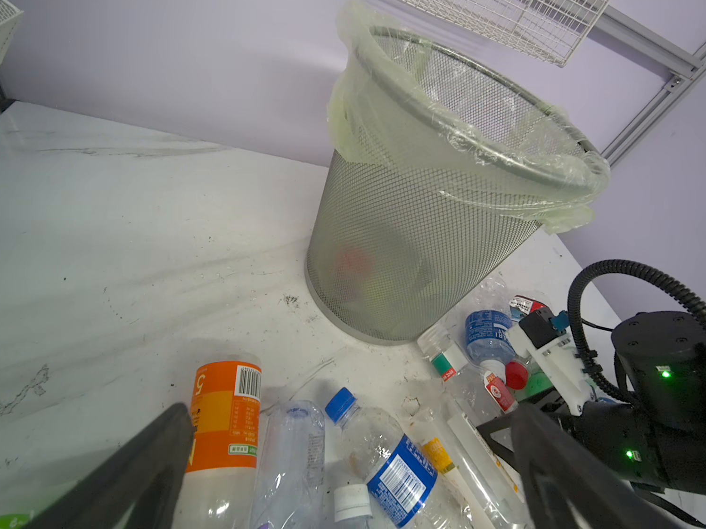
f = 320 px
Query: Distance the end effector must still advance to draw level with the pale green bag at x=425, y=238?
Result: 0.20 meters
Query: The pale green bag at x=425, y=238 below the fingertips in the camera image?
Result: No
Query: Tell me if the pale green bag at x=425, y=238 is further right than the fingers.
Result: Yes
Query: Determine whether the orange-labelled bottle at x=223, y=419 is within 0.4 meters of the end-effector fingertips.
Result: Yes
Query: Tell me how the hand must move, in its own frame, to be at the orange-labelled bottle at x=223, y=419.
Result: 0.11 meters to the left, 0.15 meters down and 0.11 meters forward
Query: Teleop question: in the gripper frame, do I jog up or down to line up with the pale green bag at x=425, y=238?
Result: Down
